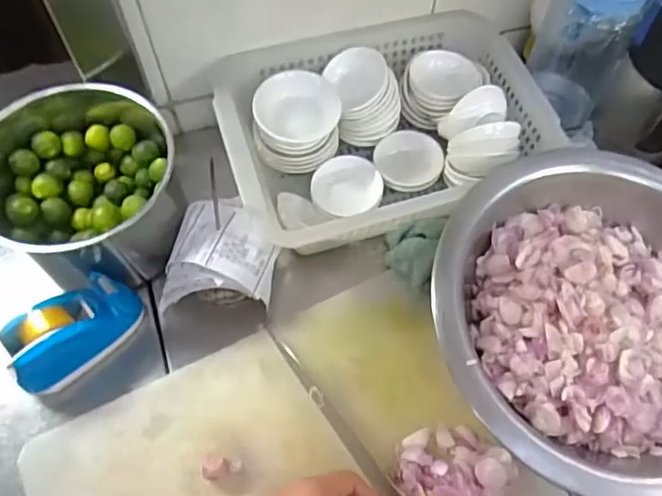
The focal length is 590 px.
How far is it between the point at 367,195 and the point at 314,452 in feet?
0.858

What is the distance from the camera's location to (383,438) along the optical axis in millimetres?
506

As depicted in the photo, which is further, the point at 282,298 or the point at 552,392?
the point at 282,298

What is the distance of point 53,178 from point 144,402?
23.1 cm

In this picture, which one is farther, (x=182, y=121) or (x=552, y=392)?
(x=182, y=121)

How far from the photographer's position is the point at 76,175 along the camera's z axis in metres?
0.600

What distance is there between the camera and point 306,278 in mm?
614

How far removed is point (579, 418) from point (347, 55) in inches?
16.43

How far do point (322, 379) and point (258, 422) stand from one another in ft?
0.217

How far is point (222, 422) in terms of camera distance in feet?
1.695

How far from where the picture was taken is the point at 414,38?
0.650 m

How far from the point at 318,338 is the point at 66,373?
0.720 feet

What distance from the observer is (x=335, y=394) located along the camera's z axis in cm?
52.5

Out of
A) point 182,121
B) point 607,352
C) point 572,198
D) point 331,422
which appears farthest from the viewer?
point 182,121

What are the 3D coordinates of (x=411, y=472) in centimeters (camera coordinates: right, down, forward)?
(6.5, 18.3, 47.8)

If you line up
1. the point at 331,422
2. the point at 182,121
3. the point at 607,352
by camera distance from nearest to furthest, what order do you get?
the point at 607,352, the point at 331,422, the point at 182,121

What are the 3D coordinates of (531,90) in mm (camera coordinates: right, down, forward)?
(205, -162, 593)

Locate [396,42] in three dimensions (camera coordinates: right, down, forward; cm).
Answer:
(7.3, -22.7, 64.9)

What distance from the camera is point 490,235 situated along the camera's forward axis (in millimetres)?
538

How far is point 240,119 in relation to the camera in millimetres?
579

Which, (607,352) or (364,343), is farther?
(364,343)

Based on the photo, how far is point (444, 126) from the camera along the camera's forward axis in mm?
616

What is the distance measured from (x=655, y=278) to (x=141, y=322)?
48.0 centimetres
